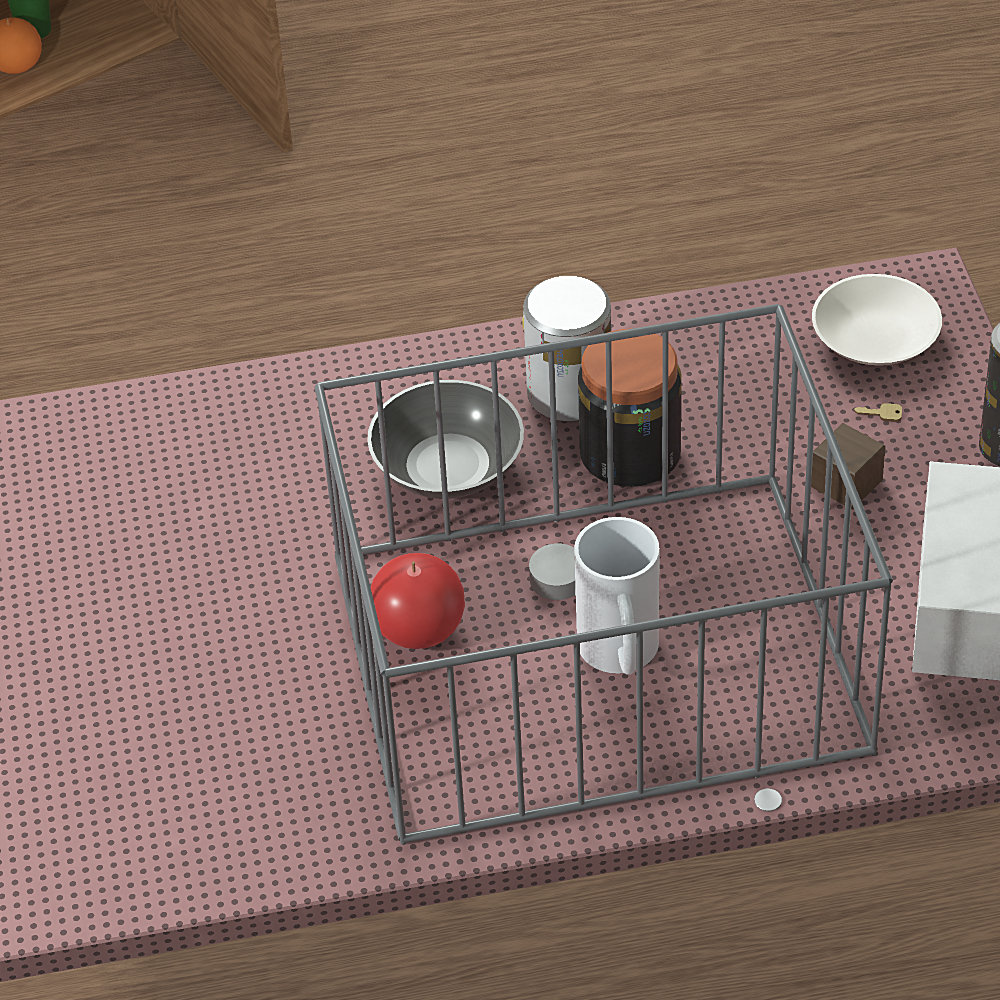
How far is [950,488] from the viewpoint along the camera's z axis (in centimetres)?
234.8

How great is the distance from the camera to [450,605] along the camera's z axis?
232.1 centimetres

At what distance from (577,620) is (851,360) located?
39.2 centimetres

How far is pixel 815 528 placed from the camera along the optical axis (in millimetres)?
2433

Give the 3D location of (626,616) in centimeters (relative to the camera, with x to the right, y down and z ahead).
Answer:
(9.7, 9.0, 225.0)

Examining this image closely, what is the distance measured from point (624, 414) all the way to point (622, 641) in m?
0.206

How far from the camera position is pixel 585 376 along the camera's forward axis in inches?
94.87

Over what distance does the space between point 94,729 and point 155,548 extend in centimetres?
19.5

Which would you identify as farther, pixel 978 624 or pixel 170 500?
pixel 170 500

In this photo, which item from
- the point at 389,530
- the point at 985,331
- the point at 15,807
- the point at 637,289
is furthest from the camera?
the point at 637,289

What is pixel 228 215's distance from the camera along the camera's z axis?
151.18 inches

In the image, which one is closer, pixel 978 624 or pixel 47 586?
pixel 978 624

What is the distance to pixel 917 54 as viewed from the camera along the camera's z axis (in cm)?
401.4

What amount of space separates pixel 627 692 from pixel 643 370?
0.899 ft

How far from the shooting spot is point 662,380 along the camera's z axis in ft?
7.730

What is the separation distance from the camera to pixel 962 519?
91.52 inches

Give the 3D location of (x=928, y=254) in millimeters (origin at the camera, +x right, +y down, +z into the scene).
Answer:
(389, -223, 2657)
